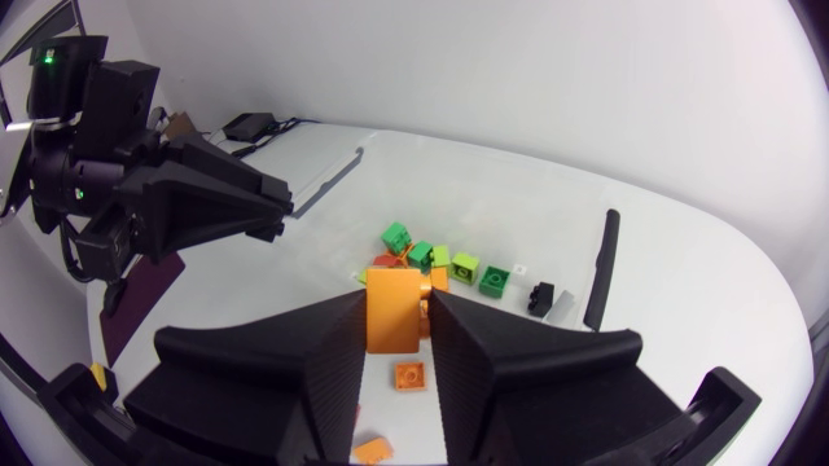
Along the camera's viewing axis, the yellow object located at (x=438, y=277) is 352 millimeters out.
